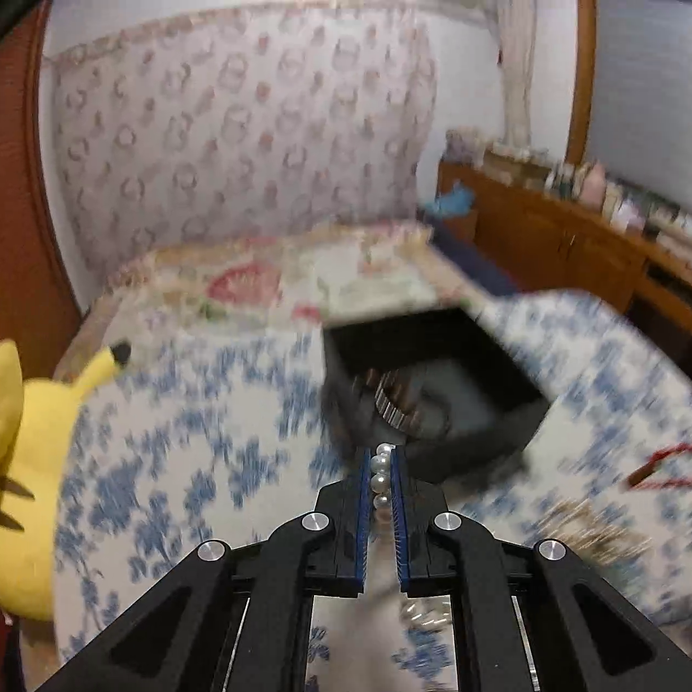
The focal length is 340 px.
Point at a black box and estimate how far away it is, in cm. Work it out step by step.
Pixel: (495, 406)
Opposite edges: (325, 415), (530, 379)
Size in the image = √((530 - 325)² + (415 - 379)²) = 208 px
Physical size ≈ 15.8 cm
Distance = focal length × physical size / size in the image = 340 × 15.8 / 208 = 25.8 cm
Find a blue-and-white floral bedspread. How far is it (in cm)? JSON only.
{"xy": [206, 443], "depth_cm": 23.0}
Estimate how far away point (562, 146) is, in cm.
144.0
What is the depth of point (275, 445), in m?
0.23
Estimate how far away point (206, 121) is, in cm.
124.3
